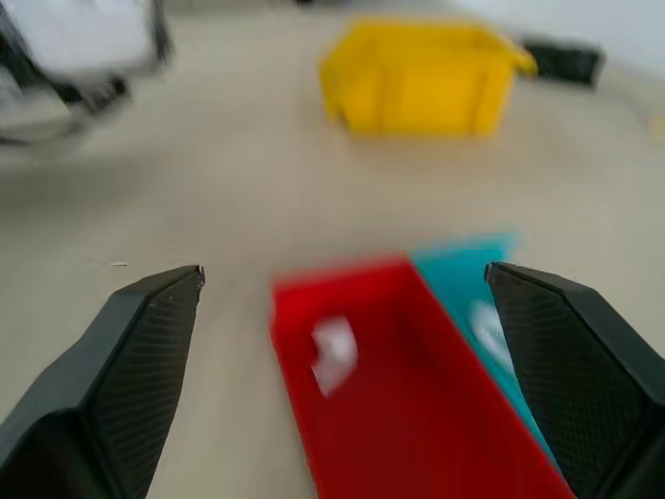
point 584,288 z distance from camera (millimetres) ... 75
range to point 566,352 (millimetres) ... 71
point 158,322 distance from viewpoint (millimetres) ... 74
